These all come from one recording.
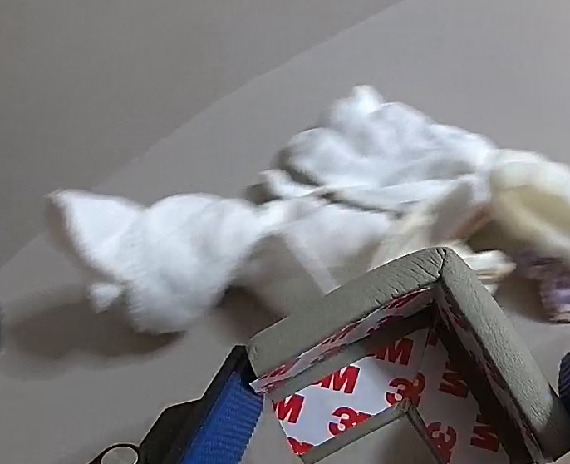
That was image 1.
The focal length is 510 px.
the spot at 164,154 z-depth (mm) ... 342
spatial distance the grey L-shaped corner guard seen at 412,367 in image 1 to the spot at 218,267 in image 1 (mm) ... 127
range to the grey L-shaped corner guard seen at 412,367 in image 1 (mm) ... 114
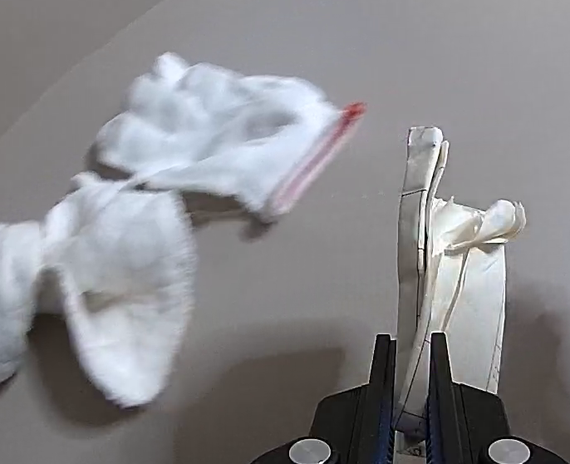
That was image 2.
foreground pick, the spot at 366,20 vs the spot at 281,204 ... spot at 281,204
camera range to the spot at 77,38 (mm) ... 317
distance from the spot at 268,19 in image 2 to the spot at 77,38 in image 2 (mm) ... 134
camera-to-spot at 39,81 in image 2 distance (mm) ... 309
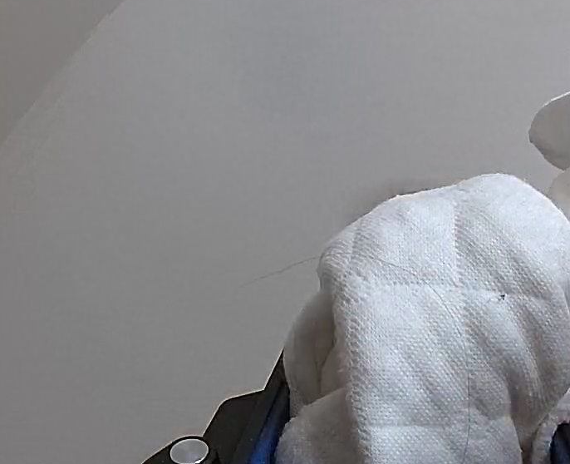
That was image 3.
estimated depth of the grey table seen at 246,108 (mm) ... 285
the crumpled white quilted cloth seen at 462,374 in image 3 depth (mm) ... 69
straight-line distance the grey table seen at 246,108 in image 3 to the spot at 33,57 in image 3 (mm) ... 195
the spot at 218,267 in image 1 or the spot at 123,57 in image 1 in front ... spot at 218,267 in image 1
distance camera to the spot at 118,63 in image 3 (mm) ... 343
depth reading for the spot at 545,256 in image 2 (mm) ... 201
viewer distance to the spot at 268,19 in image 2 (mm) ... 317
